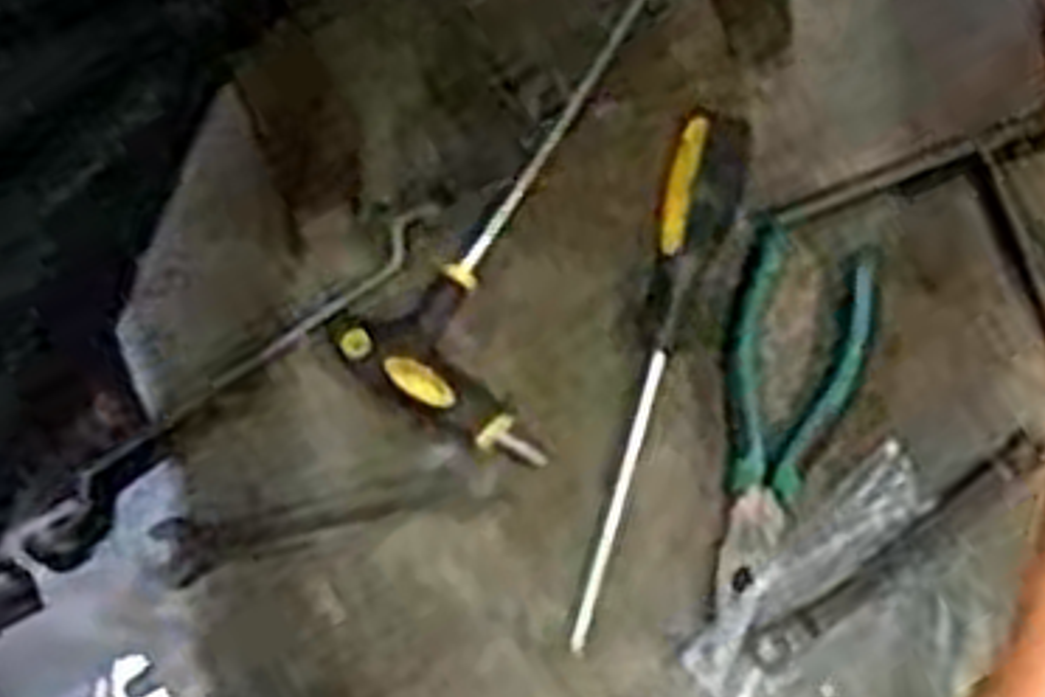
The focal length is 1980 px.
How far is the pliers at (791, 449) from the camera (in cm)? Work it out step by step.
Opposite edges: (869, 247), (715, 610)
Physical size across the view ≈ 15.8 cm
Size in pixels = sqrt((869 - 715)^2 + (610 - 247)^2) = 394 px
Distance = focal length * physical size / size in pixels = 1980 * 15.8 / 394 = 79.4 cm
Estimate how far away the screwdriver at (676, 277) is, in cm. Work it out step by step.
Opposite edges: (700, 110), (584, 648)
Physical size across the view ≈ 21.8 cm
Size in pixels = sqrt((700 - 584)^2 + (648 - 110)^2) = 550 px
Distance = focal length * physical size / size in pixels = 1980 * 21.8 / 550 = 78.5 cm
